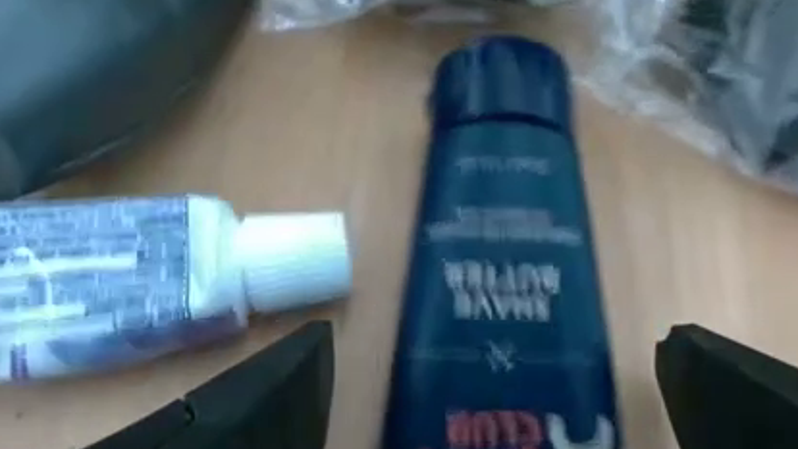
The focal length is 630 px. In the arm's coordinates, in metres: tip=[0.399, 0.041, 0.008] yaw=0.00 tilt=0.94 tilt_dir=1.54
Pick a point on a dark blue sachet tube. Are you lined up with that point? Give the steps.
Dark blue sachet tube: pixel (500, 274)
Where the gripper would land, going straight down: (493, 349)
Offset right in the image ≈ 0.000 m
Offset up in the image ≈ 0.008 m
Image right, in the arm's axes = (cos(yaw), sin(yaw)) = (cos(0.00), sin(0.00)) = (1.000, 0.000)
Image up, in the arm's axes = (-sin(yaw), cos(yaw)) = (0.000, 1.000)
Move = offset right * image right + offset up * image up = 0.000 * (1.000, 0.000) + 0.008 * (0.000, 1.000) = (0.000, 0.008) m
Goal = tip + move = (0.399, 0.041) + (0.000, 0.008) = (0.399, 0.049) m
Length of the move = sqrt(0.000^2 + 0.008^2) = 0.008 m
Lined up (within 0.02 m)? 0.008 < 0.02, so yes
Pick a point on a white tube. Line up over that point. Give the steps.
White tube: pixel (66, 282)
Where the gripper would land, going straight down: (493, 349)
Offset right in the image ≈ -0.070 m
Offset up in the image ≈ 0.006 m
Image right, in the arm's axes = (cos(yaw), sin(yaw)) = (cos(0.00), sin(0.00)) = (1.000, 0.000)
Image up, in the arm's axes = (-sin(yaw), cos(yaw)) = (0.000, 1.000)
Move = offset right * image right + offset up * image up = -0.070 * (1.000, 0.000) + 0.006 * (0.000, 1.000) = (-0.070, 0.006) m
Goal = tip + move = (0.399, 0.041) + (-0.070, 0.006) = (0.329, 0.047) m
Length of the move = sqrt((-0.070)^2 + 0.006^2) = 0.070 m
Lined up to begin with (within 0.02 m)? 0.070 >= 0.02, so no
